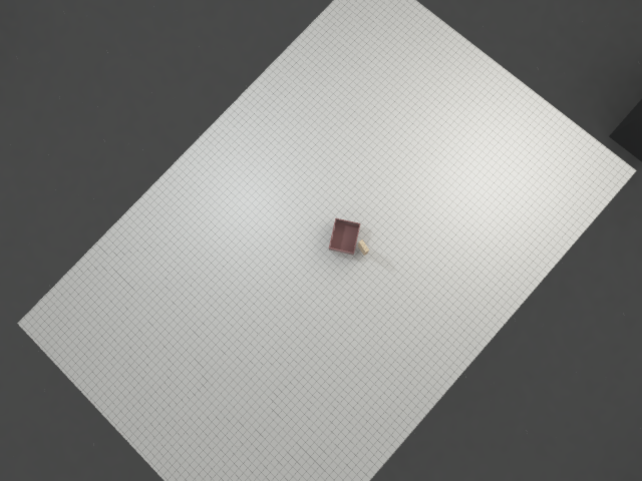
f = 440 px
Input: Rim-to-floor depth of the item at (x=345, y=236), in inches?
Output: 1.3 inches
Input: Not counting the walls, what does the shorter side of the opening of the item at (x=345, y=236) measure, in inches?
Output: 2.4 inches
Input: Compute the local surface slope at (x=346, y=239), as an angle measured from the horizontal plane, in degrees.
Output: 0 deg
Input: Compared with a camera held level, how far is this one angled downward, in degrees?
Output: 81 deg
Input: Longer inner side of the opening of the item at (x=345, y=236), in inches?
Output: 3.0 inches
